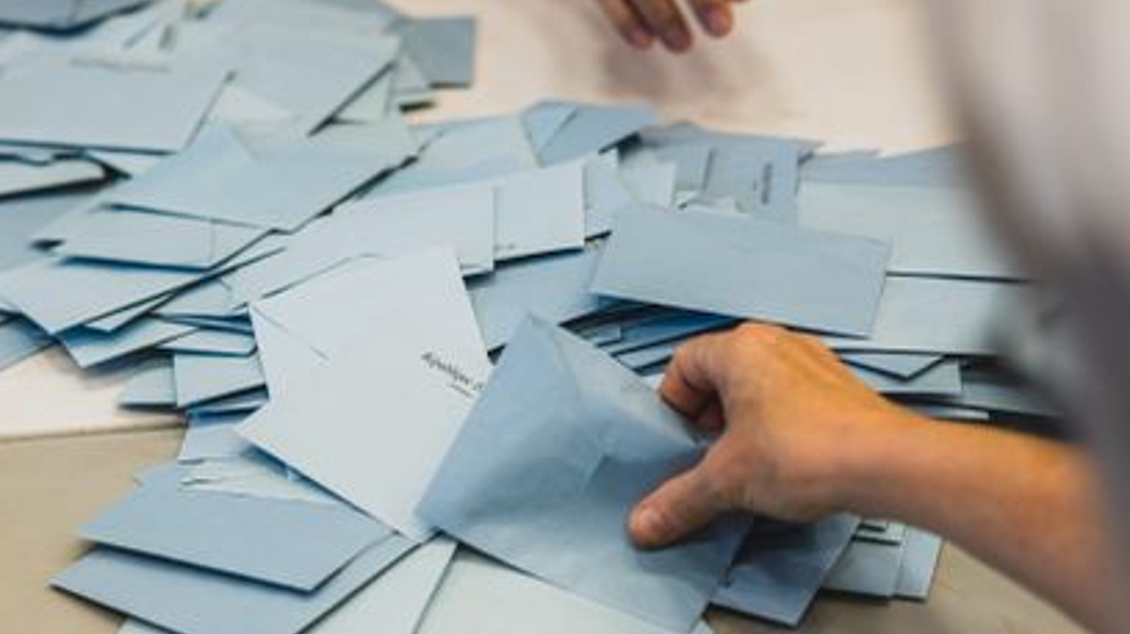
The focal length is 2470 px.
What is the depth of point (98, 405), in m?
1.01
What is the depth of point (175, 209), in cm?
107.0
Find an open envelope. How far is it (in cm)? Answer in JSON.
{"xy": [577, 480], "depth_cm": 91.3}
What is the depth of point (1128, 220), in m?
0.57
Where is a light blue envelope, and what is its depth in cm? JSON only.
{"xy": [220, 596], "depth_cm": 89.9}
